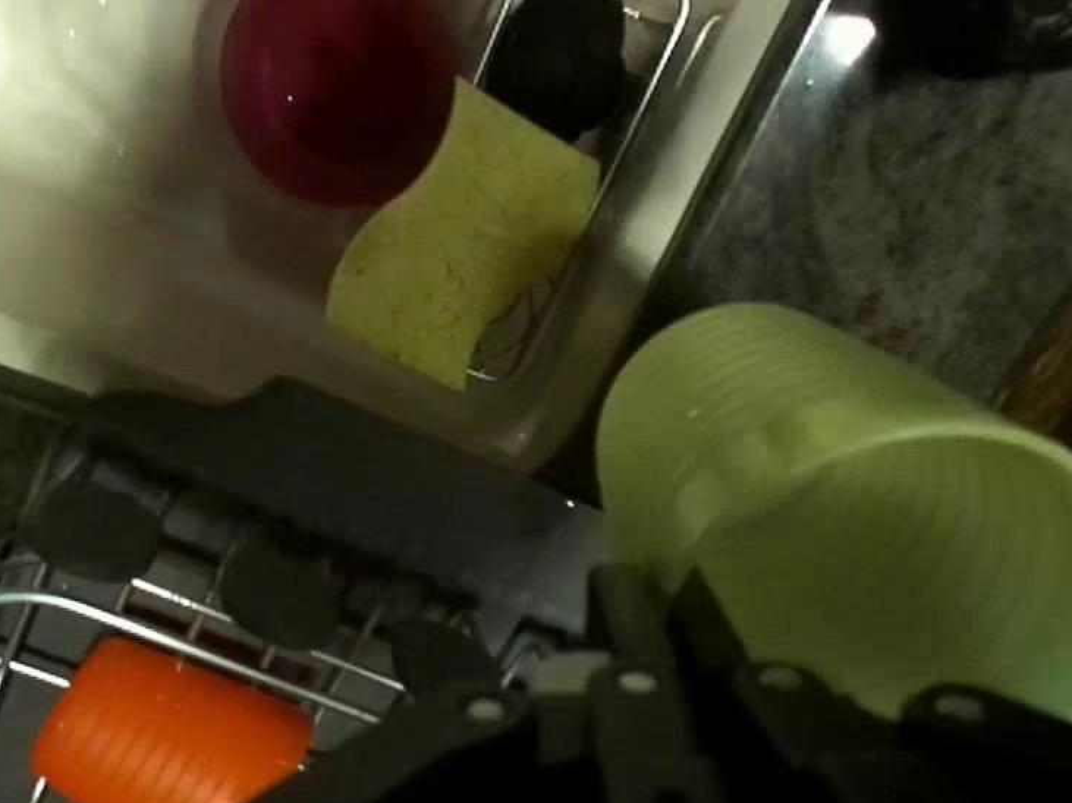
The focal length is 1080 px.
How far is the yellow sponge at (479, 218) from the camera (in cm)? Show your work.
Real size ≈ 11.3 cm
Edges: (388, 356), (540, 128)
Apparent size = √((540 − 388)² + (356 − 128)²) = 274 px
Distance from the camera = focal length × real size ÷ apparent size = 1080 × 11.3 ÷ 274 = 44.5 cm
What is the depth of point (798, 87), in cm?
37.8
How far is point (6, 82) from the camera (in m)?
0.563
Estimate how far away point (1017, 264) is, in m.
0.407
